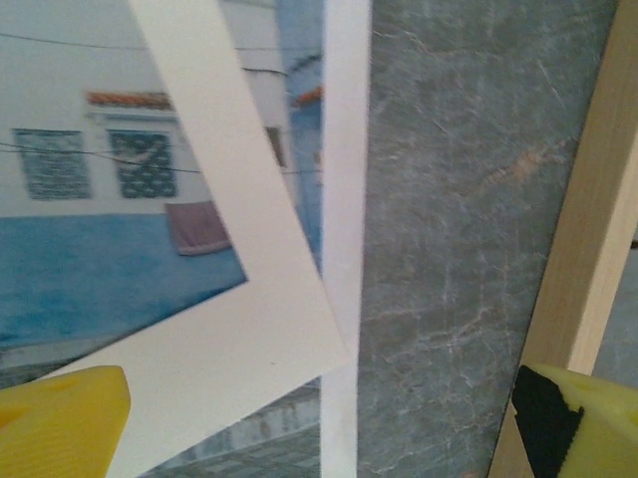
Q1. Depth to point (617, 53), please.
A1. It's about 0.178 m away.

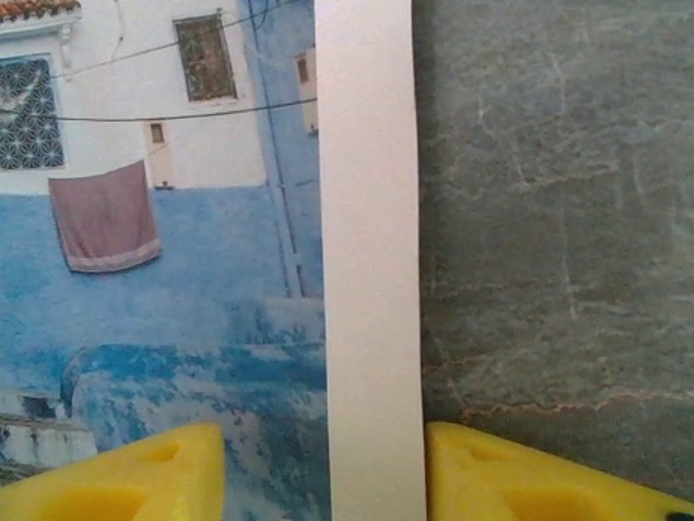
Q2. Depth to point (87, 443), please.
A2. It's about 0.113 m away.

